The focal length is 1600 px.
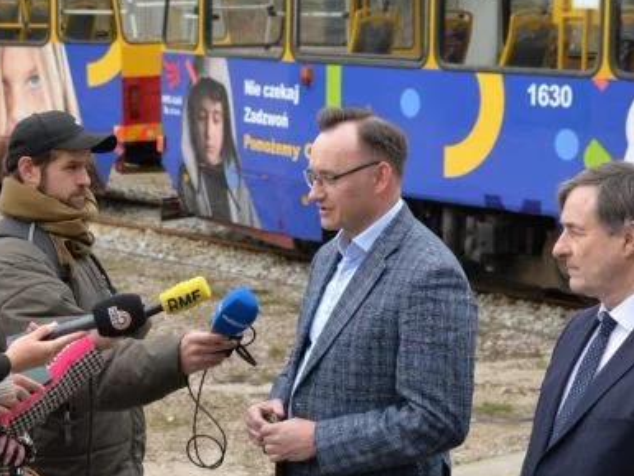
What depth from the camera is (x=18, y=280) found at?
12.2 ft

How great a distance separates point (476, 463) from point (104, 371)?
11.2ft

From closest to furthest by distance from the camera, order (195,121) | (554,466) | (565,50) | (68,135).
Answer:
(554,466), (68,135), (565,50), (195,121)

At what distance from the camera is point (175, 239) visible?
42.3ft

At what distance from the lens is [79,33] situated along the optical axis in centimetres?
1420

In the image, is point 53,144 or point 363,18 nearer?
point 53,144

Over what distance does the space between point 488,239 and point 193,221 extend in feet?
14.0

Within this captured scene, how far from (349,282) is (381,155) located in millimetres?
288

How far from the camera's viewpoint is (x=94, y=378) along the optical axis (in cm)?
367

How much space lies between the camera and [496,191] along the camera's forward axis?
9.91 meters

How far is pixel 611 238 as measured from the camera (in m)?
3.23

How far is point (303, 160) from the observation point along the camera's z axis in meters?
11.0

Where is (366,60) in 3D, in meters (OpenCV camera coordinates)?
(0.33, -1.18, 10.62)

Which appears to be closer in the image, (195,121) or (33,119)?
(33,119)

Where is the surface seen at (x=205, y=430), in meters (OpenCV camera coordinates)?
(-0.51, 0.87, 7.38)

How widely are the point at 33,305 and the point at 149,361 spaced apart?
1.02 ft

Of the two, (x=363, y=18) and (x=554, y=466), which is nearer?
(x=554, y=466)

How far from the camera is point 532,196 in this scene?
9.69 meters

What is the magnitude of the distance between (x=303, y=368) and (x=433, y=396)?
347 mm

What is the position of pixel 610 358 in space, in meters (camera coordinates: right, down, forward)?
(0.59, 0.24, 3.24)

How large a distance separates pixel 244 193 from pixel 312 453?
8.41 metres

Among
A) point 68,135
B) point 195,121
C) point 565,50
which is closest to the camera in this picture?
point 68,135

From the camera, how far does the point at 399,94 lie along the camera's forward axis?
10414mm
